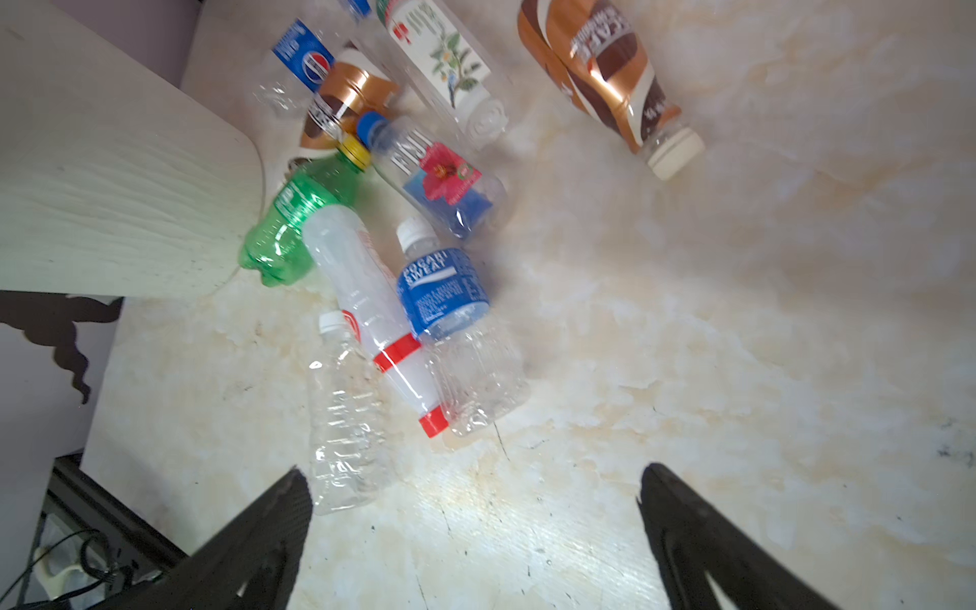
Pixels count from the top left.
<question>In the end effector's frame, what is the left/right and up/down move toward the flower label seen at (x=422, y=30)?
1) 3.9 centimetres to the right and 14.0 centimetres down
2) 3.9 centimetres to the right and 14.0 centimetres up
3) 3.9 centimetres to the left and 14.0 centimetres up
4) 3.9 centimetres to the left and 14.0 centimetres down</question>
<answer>3)</answer>
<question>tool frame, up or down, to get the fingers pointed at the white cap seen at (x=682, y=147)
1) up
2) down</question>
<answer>1)</answer>
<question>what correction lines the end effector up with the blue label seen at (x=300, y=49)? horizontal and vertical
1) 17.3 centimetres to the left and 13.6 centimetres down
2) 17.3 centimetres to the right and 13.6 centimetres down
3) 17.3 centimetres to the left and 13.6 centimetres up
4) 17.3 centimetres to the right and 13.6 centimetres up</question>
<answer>3)</answer>
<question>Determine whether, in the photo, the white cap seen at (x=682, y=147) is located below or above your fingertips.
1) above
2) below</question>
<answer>1)</answer>
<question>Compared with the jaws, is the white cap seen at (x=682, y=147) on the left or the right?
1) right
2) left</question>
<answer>1)</answer>
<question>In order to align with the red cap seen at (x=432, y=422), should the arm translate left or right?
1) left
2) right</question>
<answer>1)</answer>
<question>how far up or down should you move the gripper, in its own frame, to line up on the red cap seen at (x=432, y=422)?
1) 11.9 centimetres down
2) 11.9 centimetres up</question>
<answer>1)</answer>
